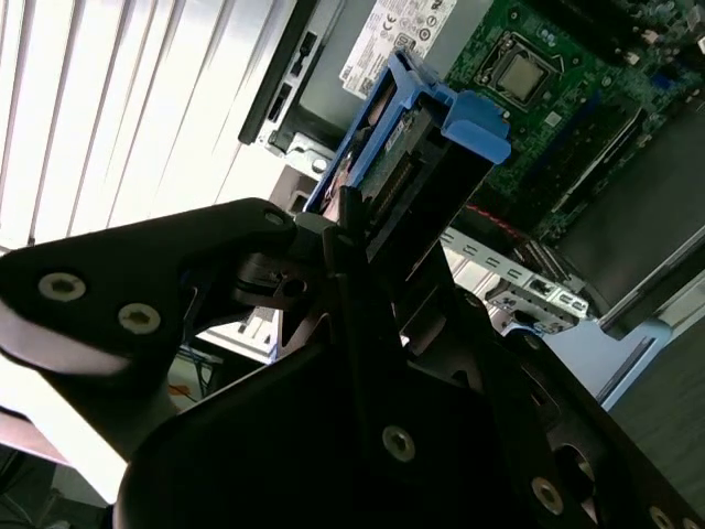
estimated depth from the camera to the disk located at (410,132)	136 mm
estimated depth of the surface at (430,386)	86 mm
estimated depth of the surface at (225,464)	59 mm
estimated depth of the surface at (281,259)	108 mm
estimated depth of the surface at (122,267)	77 mm
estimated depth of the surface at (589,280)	435 mm
